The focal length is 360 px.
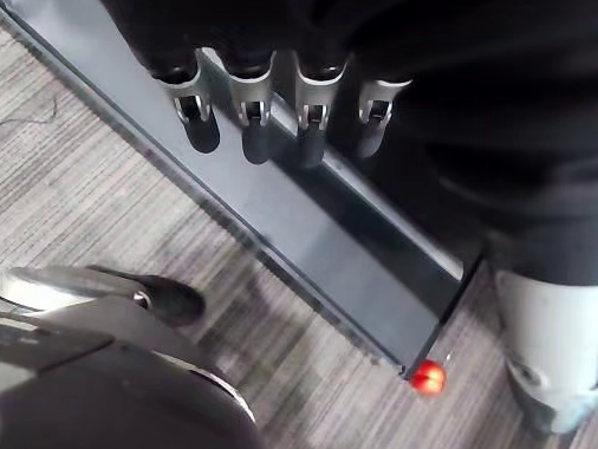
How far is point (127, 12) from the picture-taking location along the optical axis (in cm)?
7.7

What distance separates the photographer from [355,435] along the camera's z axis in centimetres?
56.3

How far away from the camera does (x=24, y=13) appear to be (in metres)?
0.42

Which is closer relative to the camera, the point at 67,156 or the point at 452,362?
the point at 67,156

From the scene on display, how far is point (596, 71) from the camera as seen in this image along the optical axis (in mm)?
55

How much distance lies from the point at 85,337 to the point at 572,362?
0.20 m

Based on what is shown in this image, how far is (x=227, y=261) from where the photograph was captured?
1.851ft

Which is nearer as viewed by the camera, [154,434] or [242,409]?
[154,434]

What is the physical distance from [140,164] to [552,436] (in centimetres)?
90.3

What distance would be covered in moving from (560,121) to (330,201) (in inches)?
16.37

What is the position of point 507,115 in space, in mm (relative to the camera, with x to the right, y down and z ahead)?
(38, -20, 66)

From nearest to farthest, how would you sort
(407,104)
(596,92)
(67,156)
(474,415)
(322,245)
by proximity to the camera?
(596,92), (407,104), (322,245), (67,156), (474,415)

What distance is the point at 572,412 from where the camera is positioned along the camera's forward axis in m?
0.13

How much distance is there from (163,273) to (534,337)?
51.0cm

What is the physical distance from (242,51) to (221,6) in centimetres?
1.7

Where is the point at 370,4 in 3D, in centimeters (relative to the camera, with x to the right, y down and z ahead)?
(1.2, -3.7, 6.3)

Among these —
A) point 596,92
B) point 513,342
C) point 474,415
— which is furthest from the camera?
point 474,415

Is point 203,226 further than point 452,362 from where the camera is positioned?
No

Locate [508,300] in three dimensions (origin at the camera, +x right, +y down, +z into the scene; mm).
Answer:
(64, 23, 109)

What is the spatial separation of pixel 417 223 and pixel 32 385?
46.4cm

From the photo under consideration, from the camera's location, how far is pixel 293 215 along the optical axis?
462 mm

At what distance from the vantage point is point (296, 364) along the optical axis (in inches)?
22.13

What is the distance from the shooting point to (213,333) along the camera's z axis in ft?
1.77
